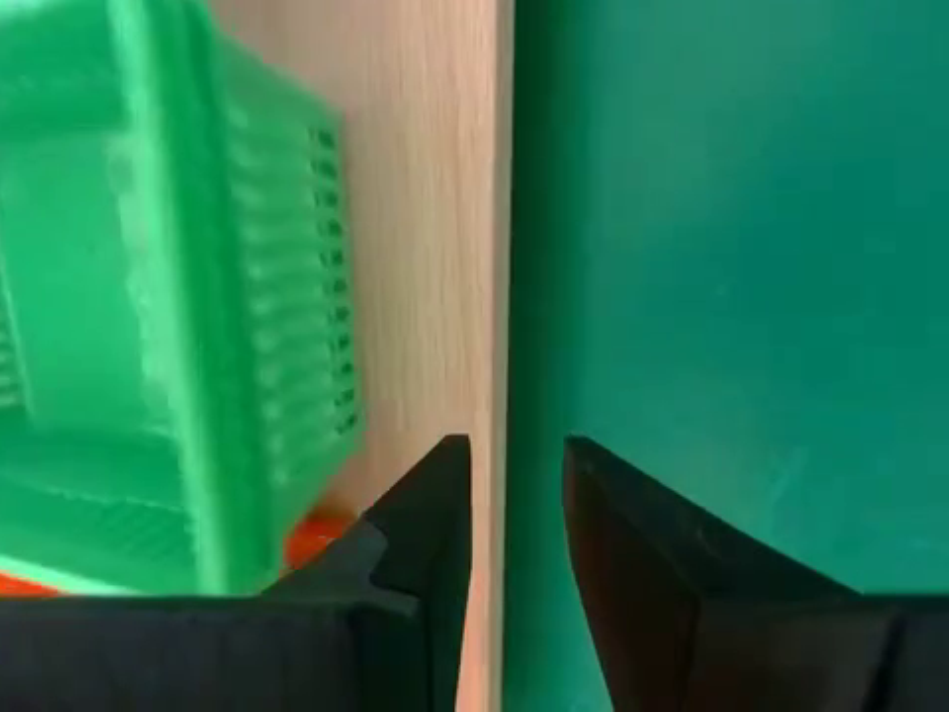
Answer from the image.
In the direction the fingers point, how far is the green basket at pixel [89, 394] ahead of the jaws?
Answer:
9.8 centimeters forward.
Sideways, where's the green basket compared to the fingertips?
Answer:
I'd say 13.3 centimeters left.
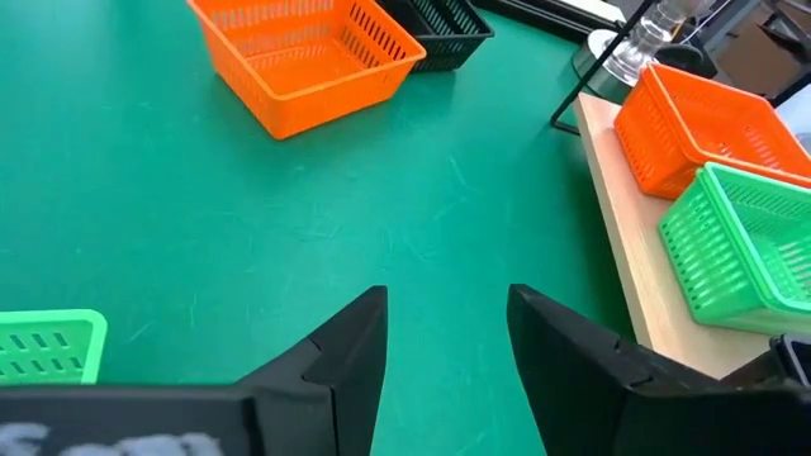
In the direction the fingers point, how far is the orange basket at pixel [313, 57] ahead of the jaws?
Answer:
31.5 centimeters forward.
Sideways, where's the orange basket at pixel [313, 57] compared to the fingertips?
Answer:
I'd say 9.7 centimeters left.
